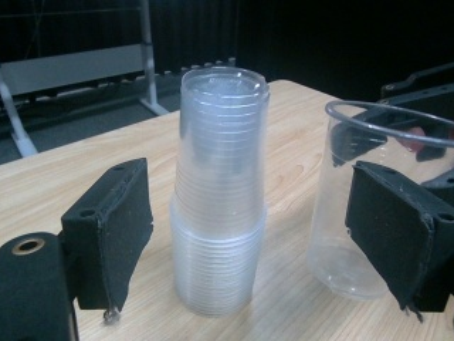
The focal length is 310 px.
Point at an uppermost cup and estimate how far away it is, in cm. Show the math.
Pixel: (220, 85)
Endpoints: (182, 86), (267, 86)
Size in pixels = 267 - 182 = 85 px
Physical size ≈ 4.7 cm
Depth = focal length * physical size / size in pixels = 310 * 4.7 / 85 = 17.1 cm
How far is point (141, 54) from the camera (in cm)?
174.0
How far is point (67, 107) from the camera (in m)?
1.878
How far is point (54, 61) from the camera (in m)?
1.464
